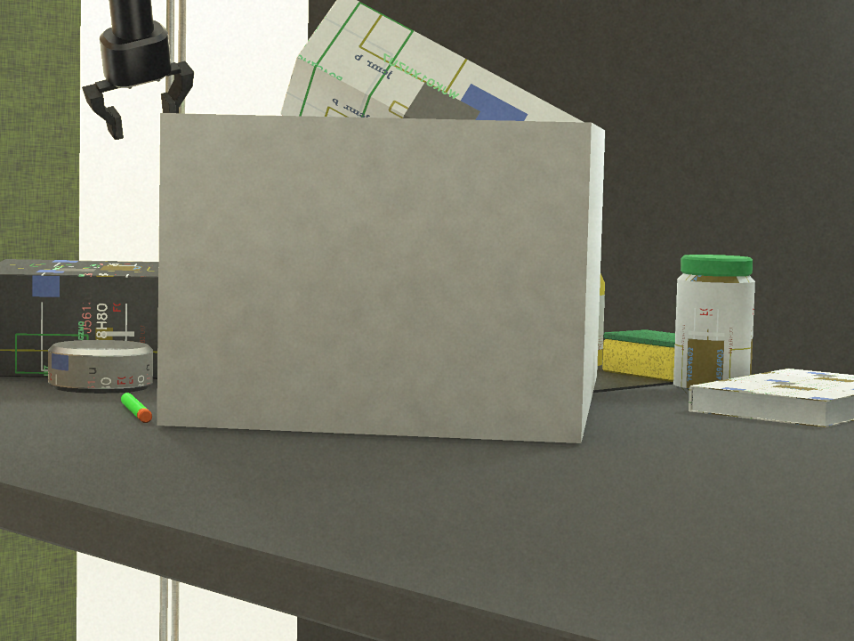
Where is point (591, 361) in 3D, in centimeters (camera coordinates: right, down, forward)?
(12.9, 3.2, 146.3)

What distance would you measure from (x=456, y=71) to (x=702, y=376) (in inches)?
15.16

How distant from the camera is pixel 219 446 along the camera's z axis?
1243mm

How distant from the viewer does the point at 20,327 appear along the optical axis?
1.562m

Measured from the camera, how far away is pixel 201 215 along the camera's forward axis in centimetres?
129.8

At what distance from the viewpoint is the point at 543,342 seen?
1277 millimetres

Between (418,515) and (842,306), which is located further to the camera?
(842,306)

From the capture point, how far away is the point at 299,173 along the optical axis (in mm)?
1287

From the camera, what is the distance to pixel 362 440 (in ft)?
4.215

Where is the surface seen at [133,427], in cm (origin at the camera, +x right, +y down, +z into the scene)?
(-20.8, 7.6, 131.6)

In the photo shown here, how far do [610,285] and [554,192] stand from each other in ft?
2.965

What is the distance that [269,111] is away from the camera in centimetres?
443.7

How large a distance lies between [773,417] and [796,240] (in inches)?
23.09

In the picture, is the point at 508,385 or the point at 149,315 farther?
the point at 149,315

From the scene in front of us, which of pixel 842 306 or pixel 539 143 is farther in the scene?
pixel 842 306

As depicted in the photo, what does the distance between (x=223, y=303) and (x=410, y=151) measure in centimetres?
16.9

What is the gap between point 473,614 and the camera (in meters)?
0.819
